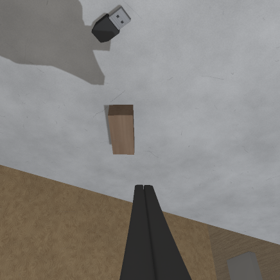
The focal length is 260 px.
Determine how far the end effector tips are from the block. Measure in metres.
It measures 0.111m.
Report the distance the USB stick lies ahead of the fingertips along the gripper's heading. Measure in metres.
Estimated 0.086m.
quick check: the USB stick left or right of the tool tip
For the USB stick, it's left.
